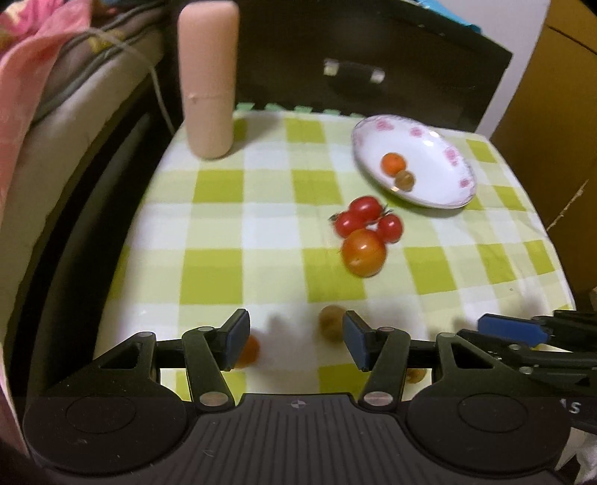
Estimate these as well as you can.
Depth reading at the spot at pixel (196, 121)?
That's 25.8 centimeters.

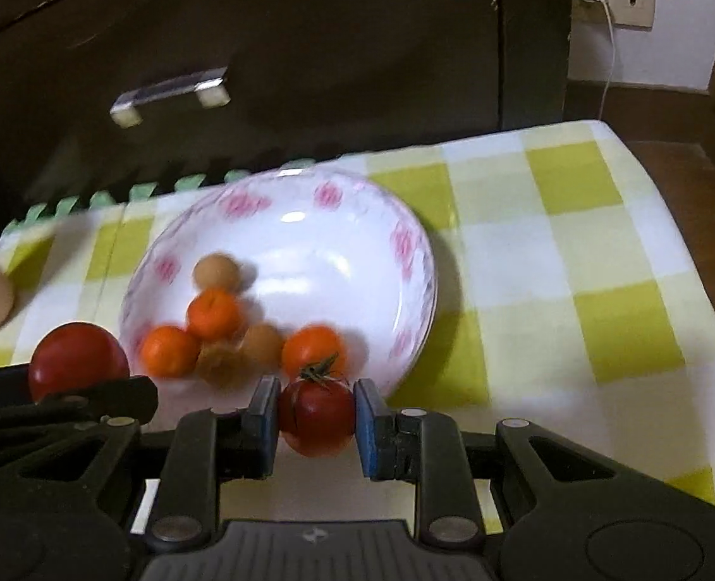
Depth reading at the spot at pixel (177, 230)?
That's 28.0 centimeters.

